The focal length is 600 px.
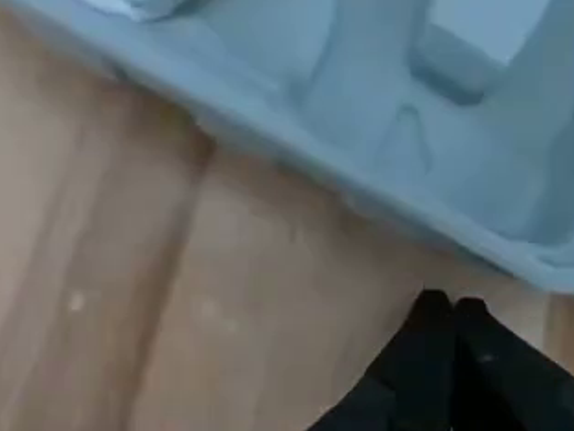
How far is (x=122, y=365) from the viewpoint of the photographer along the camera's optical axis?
9.8 cm

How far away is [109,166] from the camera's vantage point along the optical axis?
0.326 feet

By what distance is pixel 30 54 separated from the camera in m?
0.100

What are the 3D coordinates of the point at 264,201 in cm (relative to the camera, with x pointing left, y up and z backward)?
(0.3, 0.2, -10.3)

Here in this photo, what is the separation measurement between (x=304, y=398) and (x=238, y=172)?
4.0 cm

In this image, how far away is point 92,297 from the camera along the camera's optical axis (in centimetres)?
9.9

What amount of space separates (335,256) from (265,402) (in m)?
0.027

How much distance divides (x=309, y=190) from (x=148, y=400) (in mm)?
43

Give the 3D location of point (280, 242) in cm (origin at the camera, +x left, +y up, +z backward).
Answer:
(0.1, -0.5, -10.3)

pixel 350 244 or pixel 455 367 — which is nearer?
pixel 455 367

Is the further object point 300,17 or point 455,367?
point 300,17

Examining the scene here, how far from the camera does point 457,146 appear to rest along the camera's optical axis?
11.1cm

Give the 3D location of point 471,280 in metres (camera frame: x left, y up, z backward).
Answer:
(-0.035, -0.012, -0.107)

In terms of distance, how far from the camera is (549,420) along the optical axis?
0.191ft

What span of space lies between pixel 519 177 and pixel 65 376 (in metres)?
0.086

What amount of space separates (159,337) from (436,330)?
0.145 feet

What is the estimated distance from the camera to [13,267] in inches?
3.79

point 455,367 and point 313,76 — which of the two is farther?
point 313,76

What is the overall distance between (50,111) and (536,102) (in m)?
0.087

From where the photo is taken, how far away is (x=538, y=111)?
114mm

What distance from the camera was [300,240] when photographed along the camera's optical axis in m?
0.103
